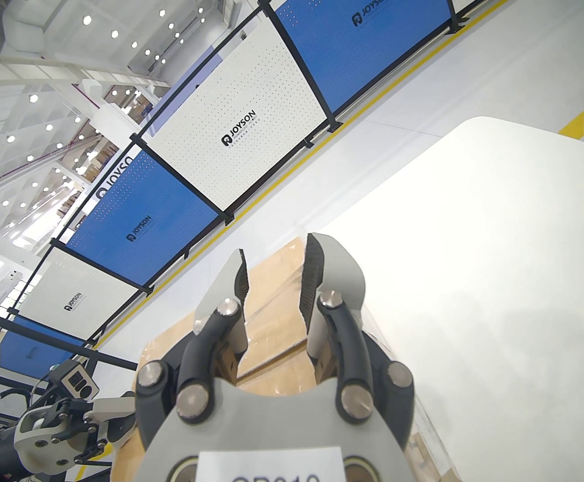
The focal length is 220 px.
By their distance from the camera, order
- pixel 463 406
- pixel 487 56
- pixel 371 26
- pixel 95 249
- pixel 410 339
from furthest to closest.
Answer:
pixel 95 249
pixel 371 26
pixel 487 56
pixel 410 339
pixel 463 406

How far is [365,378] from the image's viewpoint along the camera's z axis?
60mm

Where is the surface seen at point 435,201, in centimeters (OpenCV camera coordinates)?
(24.9, -5.9, 35.9)

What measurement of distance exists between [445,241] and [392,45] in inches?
98.33

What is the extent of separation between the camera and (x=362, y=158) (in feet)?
5.472

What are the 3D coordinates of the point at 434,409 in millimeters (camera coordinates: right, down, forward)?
(160, 184, 225)

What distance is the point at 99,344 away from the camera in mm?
2995

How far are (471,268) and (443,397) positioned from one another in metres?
0.158

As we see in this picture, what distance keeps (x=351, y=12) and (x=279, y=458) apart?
101.91 inches

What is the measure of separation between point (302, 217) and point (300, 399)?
1.671 metres

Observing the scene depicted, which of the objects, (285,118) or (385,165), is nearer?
(385,165)

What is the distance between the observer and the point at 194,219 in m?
2.428

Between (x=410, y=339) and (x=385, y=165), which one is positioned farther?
(x=385, y=165)

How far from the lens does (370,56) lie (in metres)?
1.926

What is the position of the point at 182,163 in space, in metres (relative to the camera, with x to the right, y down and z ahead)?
(-0.956, -0.678, 2.025)

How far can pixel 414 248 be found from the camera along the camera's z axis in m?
0.341

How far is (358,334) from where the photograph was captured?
0.236 ft

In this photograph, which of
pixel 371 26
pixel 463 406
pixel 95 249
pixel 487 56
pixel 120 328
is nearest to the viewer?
pixel 463 406

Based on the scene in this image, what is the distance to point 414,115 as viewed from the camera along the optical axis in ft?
5.217

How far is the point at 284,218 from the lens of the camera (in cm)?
185.5

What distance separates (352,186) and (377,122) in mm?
729

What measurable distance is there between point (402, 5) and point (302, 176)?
5.674 ft

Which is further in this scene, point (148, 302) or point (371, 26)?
point (148, 302)
